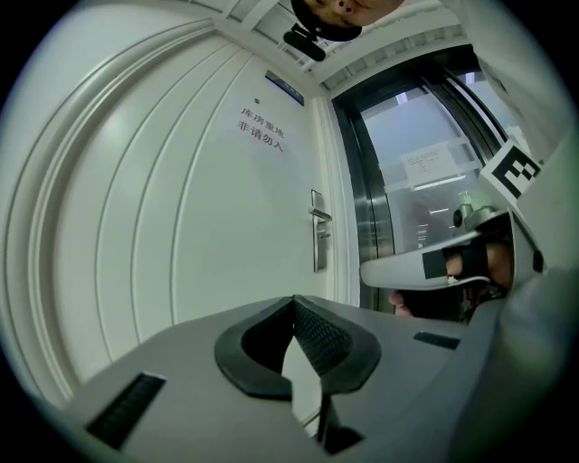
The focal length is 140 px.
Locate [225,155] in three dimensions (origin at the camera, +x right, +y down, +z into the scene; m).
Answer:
(-0.167, -0.195, 0.308)

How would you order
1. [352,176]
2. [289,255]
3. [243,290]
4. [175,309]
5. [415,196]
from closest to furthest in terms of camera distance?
[175,309] < [243,290] < [289,255] < [415,196] < [352,176]

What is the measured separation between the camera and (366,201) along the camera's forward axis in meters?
0.808

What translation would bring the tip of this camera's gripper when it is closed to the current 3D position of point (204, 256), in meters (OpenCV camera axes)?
(-0.183, -0.001, 0.142)

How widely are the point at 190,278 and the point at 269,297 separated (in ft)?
0.656

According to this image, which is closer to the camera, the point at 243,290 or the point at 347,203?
the point at 243,290

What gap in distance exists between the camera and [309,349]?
0.262 feet

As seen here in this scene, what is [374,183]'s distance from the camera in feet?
2.689

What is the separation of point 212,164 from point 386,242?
36.54 inches

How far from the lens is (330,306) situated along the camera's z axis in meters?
0.086

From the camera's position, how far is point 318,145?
0.657 m

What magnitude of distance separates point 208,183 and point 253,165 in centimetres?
14.6

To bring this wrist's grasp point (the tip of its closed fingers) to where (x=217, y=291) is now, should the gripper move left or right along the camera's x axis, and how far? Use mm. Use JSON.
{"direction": "left", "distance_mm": 162}

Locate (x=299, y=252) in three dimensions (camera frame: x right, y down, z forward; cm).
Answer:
(3.2, 7.2, 44.8)

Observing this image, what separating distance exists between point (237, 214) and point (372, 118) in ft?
4.267

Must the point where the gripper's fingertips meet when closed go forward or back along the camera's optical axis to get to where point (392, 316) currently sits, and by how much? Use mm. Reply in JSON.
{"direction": "back", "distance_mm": 47}

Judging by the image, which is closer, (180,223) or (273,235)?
(180,223)

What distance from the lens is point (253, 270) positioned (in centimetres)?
32.4

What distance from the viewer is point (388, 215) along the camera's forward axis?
0.739 meters

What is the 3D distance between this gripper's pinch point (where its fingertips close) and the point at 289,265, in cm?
30.4

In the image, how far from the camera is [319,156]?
2.104 ft

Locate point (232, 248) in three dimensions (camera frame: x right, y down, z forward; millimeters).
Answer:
(-131, 39, 297)

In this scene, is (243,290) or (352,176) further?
(352,176)

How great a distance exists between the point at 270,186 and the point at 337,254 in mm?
384

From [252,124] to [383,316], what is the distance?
0.545 m

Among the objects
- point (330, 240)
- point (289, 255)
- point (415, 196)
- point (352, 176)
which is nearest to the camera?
point (289, 255)

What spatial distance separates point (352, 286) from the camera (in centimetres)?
58.3
